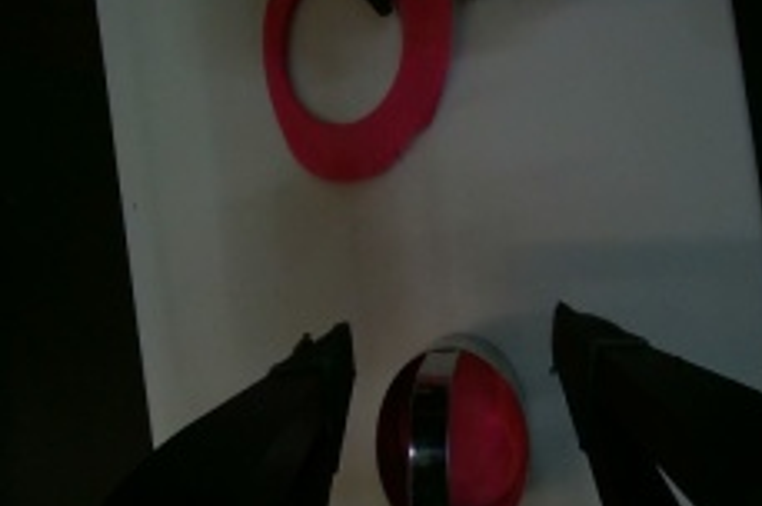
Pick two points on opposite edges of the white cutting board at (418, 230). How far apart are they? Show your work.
Real size ≈ 24.2 cm
Edges: (135, 267), (755, 187)
Size in the image = √((755 − 135)² + (267 − 187)²) = 625 px
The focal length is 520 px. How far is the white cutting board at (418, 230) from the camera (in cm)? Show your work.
Depth = focal length × real size / size in the image = 520 × 24.2 / 625 = 20.1 cm
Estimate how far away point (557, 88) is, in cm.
18.7
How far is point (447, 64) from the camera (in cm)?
19.3
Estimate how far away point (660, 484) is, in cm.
11.3
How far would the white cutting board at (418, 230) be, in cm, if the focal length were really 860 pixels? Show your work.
Depth = focal length × real size / size in the image = 860 × 24.2 / 625 = 33.3 cm
